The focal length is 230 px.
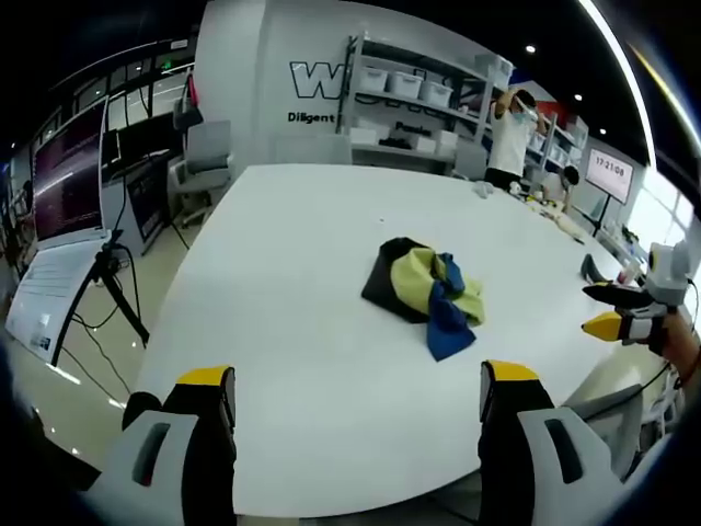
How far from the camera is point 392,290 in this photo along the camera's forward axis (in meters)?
0.380

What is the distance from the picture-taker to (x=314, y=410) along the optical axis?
230 millimetres

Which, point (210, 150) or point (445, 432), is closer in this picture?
point (445, 432)

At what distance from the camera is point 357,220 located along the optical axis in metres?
0.609

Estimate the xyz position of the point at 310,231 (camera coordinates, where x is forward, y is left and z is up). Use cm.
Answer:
(53.6, 10.6, 7.3)

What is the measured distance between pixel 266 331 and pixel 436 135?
2784 mm

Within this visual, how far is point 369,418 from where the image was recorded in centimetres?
23.0

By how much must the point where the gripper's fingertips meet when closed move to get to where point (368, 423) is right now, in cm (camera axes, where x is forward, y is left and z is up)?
(9.9, -1.7, -13.6)

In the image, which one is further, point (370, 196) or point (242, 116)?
point (242, 116)

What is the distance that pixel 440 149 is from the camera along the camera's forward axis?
228.1 cm

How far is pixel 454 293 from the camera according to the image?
372 millimetres

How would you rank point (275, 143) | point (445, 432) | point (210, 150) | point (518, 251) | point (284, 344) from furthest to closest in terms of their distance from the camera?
point (210, 150) > point (275, 143) > point (518, 251) > point (284, 344) > point (445, 432)

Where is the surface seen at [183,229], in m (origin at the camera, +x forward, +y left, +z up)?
(1.841, 1.721, 0.331)

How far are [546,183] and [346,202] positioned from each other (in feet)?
7.576

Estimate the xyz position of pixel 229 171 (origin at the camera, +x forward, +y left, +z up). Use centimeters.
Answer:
(177.9, 115.1, 83.1)

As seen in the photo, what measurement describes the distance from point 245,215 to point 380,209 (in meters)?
0.391

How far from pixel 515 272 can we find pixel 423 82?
91.36 inches

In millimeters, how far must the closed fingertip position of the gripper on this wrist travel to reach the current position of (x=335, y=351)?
192

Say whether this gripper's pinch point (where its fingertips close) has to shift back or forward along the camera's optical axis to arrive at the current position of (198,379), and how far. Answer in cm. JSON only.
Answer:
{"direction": "back", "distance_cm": 4.7}

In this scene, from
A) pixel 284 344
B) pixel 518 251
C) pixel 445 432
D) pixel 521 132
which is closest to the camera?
pixel 445 432

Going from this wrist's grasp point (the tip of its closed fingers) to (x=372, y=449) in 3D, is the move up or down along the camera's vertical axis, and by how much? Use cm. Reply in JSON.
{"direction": "down", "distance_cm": 15.8}

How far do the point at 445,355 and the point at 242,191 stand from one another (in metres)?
0.760

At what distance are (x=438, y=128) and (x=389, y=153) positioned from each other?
2.988 ft

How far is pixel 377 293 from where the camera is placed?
1.254 ft

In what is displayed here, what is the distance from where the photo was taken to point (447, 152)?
2.301 meters

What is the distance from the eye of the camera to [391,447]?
20.0cm

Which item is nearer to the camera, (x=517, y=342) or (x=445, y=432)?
(x=445, y=432)
